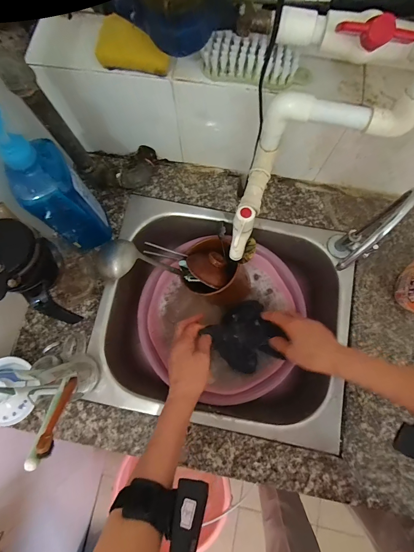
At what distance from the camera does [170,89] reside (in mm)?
405

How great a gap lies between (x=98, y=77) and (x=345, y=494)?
69.3 cm

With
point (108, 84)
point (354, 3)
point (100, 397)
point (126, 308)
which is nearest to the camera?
point (354, 3)

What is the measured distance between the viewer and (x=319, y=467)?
0.439 m

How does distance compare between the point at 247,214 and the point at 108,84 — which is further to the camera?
the point at 108,84

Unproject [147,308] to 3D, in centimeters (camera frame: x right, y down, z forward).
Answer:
(-11.0, 6.0, 54.3)

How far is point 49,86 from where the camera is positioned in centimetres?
43.1

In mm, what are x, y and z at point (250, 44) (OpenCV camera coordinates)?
(54, -288, 364)

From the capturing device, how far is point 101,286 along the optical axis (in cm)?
51.7

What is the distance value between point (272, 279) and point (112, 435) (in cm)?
38.7

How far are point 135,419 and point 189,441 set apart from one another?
0.092 metres

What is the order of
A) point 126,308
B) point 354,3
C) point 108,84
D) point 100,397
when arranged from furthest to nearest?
point 126,308 > point 100,397 > point 108,84 > point 354,3

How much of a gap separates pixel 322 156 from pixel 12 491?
32.46 inches

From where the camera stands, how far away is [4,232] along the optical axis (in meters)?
0.335

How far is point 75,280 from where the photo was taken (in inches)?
20.05

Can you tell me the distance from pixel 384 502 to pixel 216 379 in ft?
0.992

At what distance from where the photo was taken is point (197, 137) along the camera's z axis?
1.648 feet

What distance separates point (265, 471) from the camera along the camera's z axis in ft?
1.446

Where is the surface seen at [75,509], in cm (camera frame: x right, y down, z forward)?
(-45.0, 79.8, 99.9)

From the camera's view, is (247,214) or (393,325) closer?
(247,214)

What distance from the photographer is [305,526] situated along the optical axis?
0.742 metres

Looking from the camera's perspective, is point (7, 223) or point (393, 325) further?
point (393, 325)

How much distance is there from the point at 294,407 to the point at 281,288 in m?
0.243
